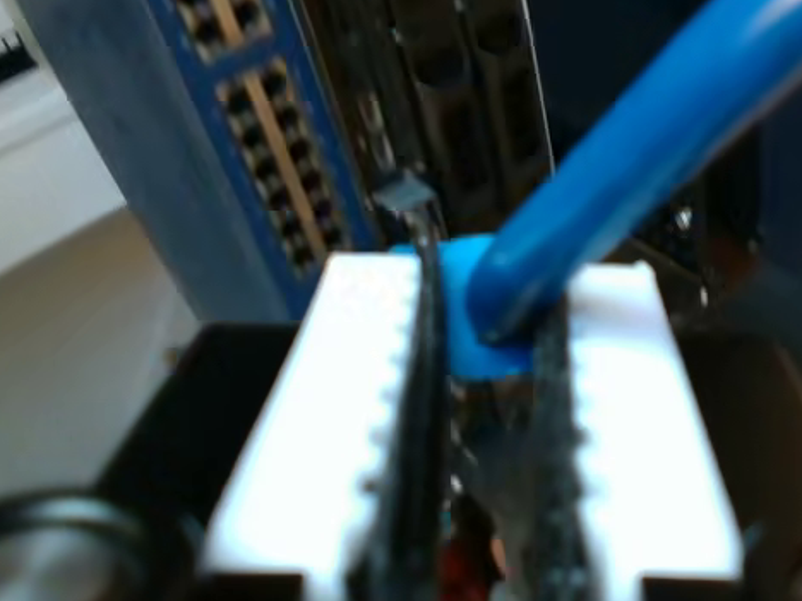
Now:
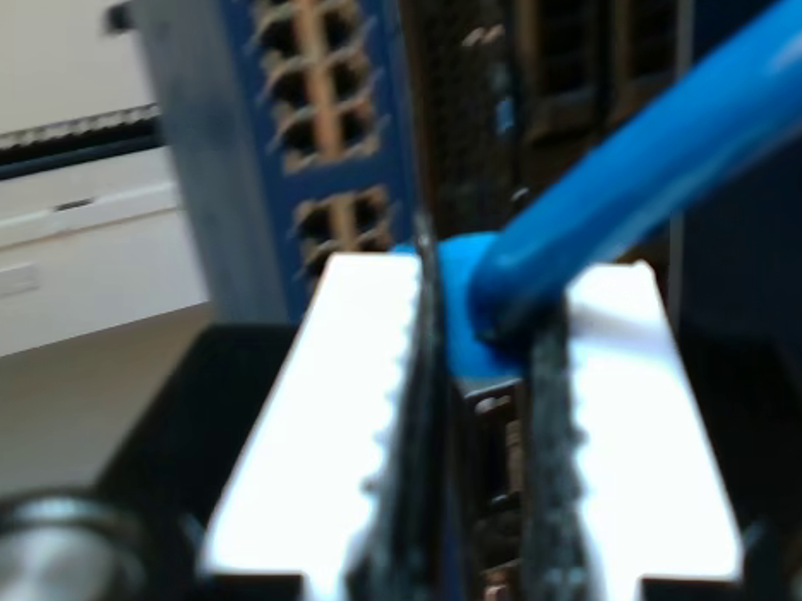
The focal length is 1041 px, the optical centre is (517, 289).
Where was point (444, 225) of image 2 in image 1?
[341, 77]
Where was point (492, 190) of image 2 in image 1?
[374, 37]
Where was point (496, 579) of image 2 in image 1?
hidden
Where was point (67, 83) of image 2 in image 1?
out of view
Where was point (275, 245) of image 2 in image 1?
[206, 126]
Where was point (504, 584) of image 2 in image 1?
hidden
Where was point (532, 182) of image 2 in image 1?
[405, 23]
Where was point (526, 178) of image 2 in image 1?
[399, 22]
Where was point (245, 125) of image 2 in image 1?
[157, 29]
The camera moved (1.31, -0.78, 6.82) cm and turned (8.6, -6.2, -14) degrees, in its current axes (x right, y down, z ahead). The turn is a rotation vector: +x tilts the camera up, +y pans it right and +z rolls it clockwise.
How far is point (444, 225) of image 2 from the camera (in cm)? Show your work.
In image 1: (341, 77)
Lens distortion: small
Corrected for the turn = (341, 77) rotated by (-8.6, 6.2, 14) degrees = (493, 215)
Disparity in x = 493 - 444 = 49 px
Pixels from centre = 493 - 517 = -24 px
Depth = (focal length · move right - pixels from centre · move ahead) / disparity = (1041 · 1.31 - (-24) · 6.82) / 49 = (1363.71 - (-163.68)) / 49 = 1527.39 / 49 = 31.2 cm
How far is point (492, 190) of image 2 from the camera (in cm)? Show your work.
In image 1: (374, 37)
Lens distortion: small
Corrected for the turn = (374, 37) rotated by (-8.6, 6.2, 14) degrees = (533, 185)
Disparity in x = 533 - 492 = 41 px
Pixels from centre = 533 - 517 = 16 px
Depth = (focal length · move right - pixels from centre · move ahead) / disparity = (1041 · 1.31 - 16 · 6.82) / 41 = (1363.71 - 109.12) / 41 = 1254.59 / 41 = 30.6 cm
